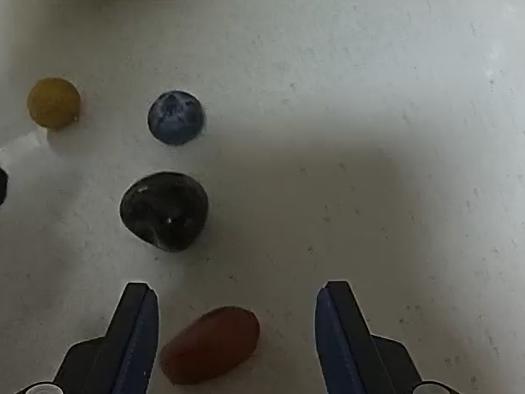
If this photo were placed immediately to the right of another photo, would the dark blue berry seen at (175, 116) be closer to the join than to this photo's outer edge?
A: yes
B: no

A

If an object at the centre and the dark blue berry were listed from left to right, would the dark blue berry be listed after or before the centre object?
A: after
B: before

B

